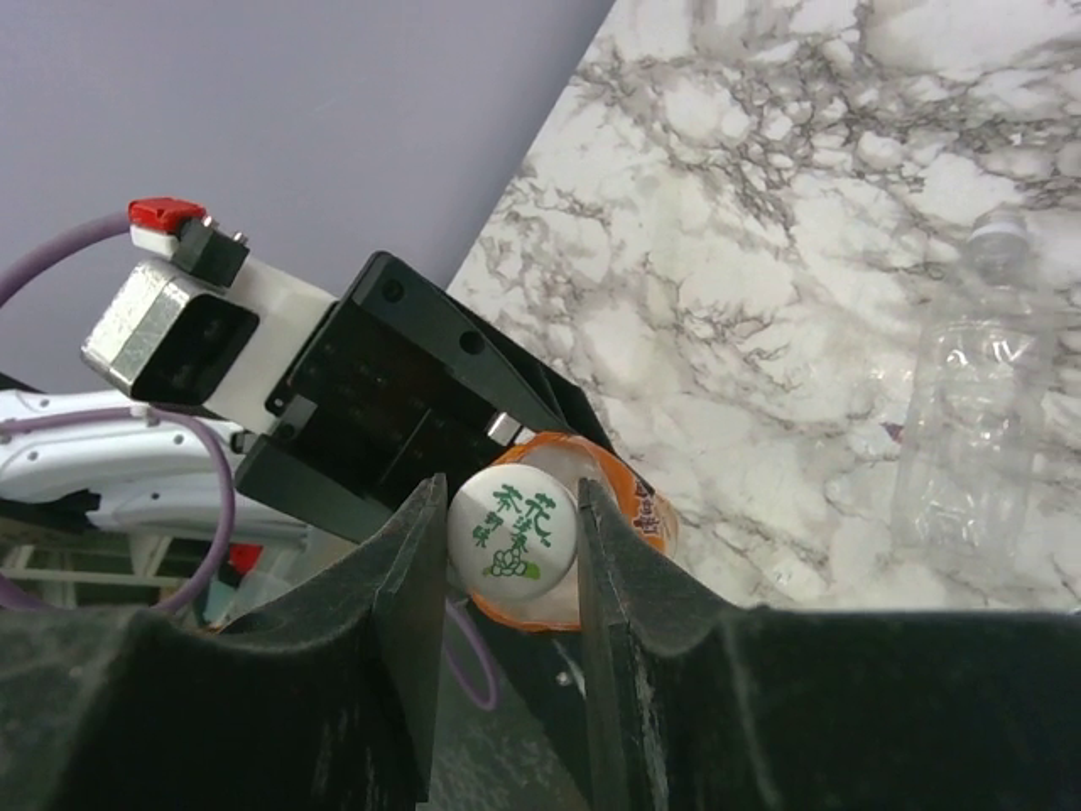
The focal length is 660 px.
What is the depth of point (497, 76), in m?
0.73
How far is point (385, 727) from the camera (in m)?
0.07
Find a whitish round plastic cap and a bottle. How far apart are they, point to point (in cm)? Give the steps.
Whitish round plastic cap: pixel (512, 524), depth ≈ 13.7 cm
Bottle: pixel (970, 435), depth ≈ 39.2 cm
Gap across the image ≈ 26.1 cm
Depth gap = 39.2 - 13.7 = 25.5 cm
Distance = √(gap across the image² + depth gap²) = √(26.1² + 25.5²) = 36.5 cm
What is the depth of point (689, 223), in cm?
57.4
